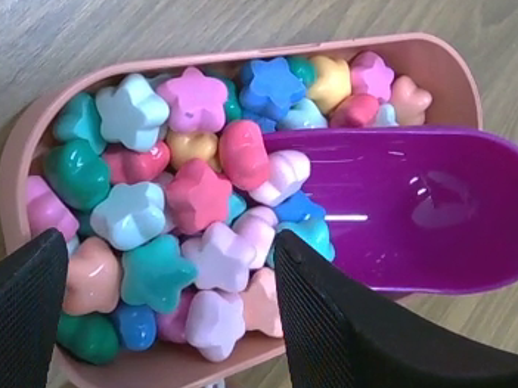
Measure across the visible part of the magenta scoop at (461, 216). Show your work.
True span ~ 5.6 cm
Edge pixels: (461, 129), (461, 292)
Span in pixels = 292 - 129 = 163 px
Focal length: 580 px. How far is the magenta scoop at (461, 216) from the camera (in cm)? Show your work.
Depth = focal length * true span / span in pixels = 580 * 5.6 / 163 = 19.9 cm
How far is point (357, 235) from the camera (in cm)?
21.3
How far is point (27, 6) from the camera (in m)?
0.19
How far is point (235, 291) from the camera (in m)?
0.19
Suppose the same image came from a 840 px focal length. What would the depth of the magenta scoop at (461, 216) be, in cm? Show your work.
Depth = focal length * true span / span in pixels = 840 * 5.6 / 163 = 28.9 cm
